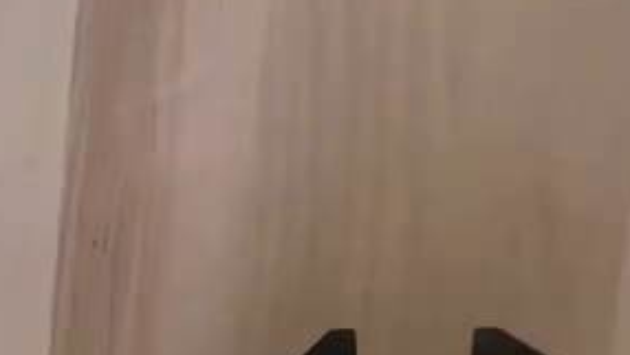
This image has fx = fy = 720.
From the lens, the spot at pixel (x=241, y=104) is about 7.0 inches away.
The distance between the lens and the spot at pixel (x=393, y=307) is 7.0 inches.
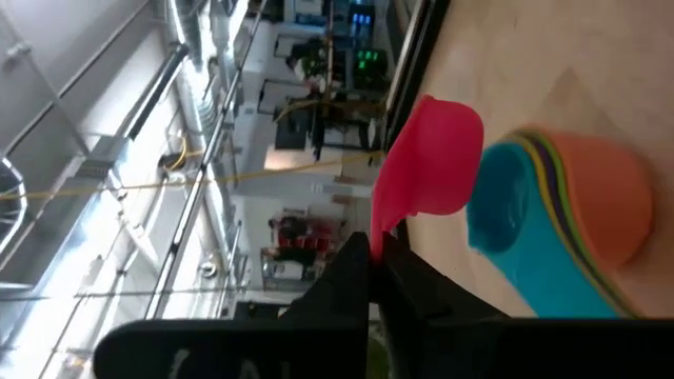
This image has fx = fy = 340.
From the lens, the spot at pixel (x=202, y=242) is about 196.6 inches away.
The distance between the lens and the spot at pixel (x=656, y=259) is 6.5 inches.
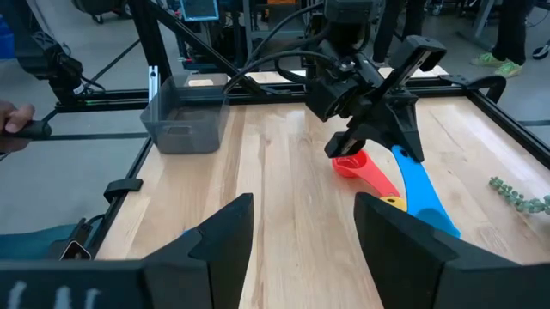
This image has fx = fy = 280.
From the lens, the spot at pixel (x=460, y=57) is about 113.8 inches away.
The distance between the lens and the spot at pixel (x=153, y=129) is 19.6 inches.
